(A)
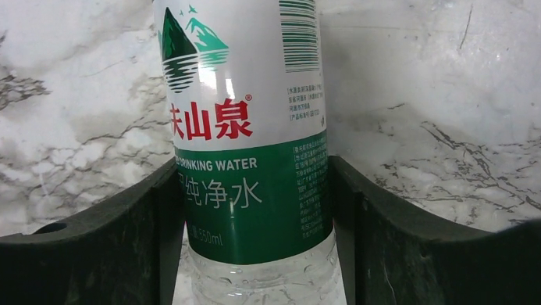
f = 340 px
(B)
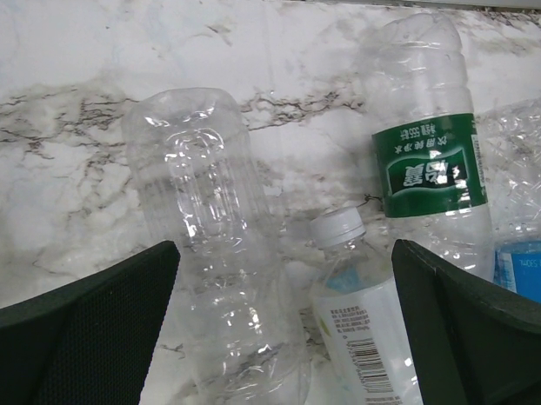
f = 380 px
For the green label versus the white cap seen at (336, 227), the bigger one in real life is the green label.
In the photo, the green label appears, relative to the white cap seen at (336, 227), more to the right.
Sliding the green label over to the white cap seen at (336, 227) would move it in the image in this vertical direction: down.
